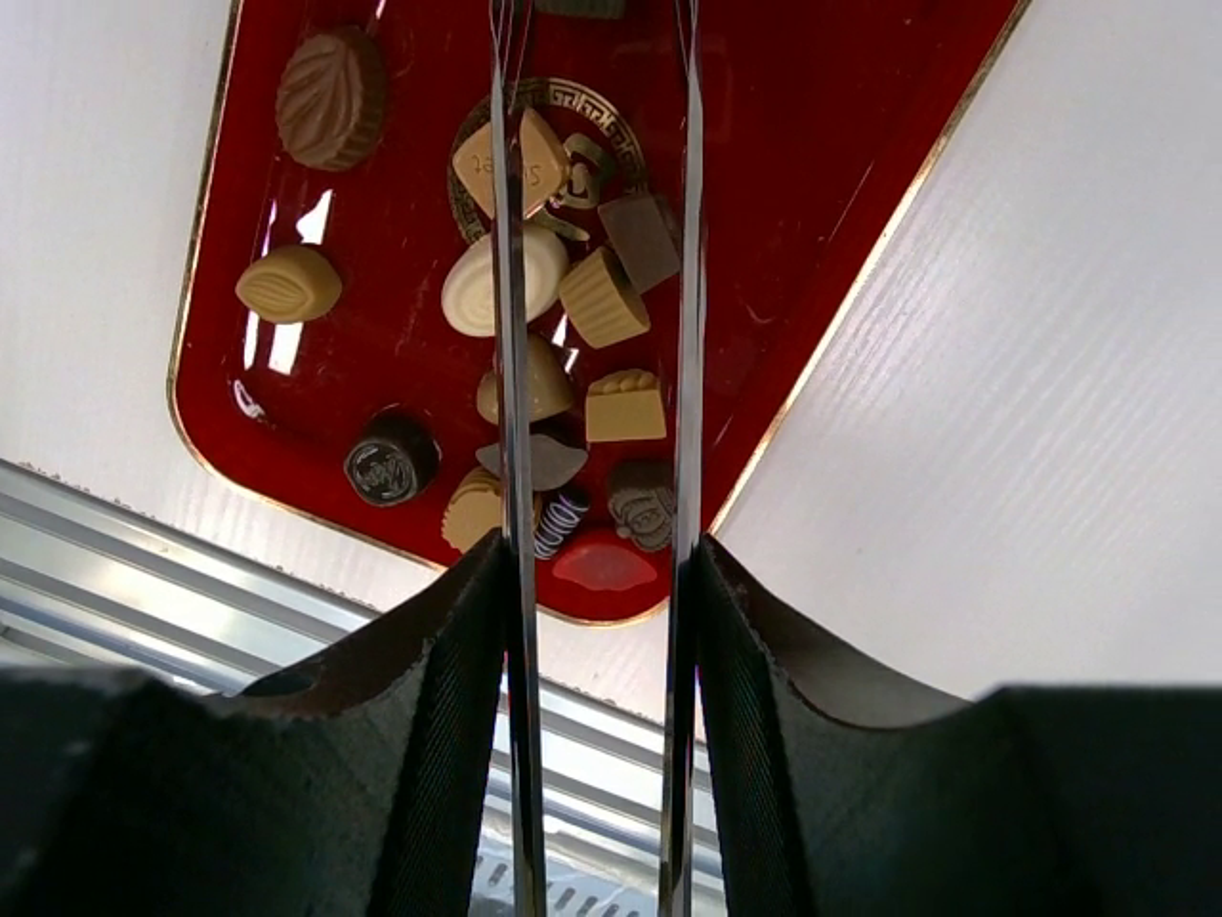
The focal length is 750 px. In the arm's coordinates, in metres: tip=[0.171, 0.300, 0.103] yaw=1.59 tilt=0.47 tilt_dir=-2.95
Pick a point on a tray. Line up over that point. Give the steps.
Tray: pixel (833, 100)
Where the gripper would land: (625, 424)
Offset right in the picture: about 0.051 m
Offset up in the picture: about 0.085 m
Picture right, in the arm's axes = (cos(yaw), sin(yaw)) = (cos(1.59), sin(1.59)) = (-0.019, 1.000)
Picture up, in the arm's axes = (-sin(yaw), cos(yaw)) = (-1.000, -0.019)
Move = offset right * picture right + offset up * picture up = 0.051 * (-0.019, 1.000) + 0.085 * (-1.000, -0.019) = (-0.086, 0.049) m
Target = tip + move = (0.171, 0.300) + (-0.086, 0.049) = (0.085, 0.349) m
Distance to move = sqrt((-0.086)^2 + 0.049^2) = 0.099 m
Lined up to begin with (within 0.02 m)? 0.099 >= 0.02, so no
